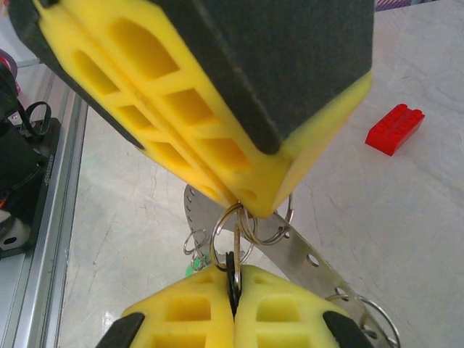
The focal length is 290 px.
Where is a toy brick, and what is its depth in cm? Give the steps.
Position in the image: (395, 128)
Opposite edges: (383, 117), (407, 139)
Size in pixels = sqrt((407 - 383)^2 + (139 - 117)^2) = 33 px
Actual size ≈ 3.4 cm
Depth = focal length * actual size / size in pixels = 290 * 3.4 / 33 = 29.9 cm
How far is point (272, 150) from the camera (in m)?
0.04
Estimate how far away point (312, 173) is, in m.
0.30
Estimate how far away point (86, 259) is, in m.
0.25
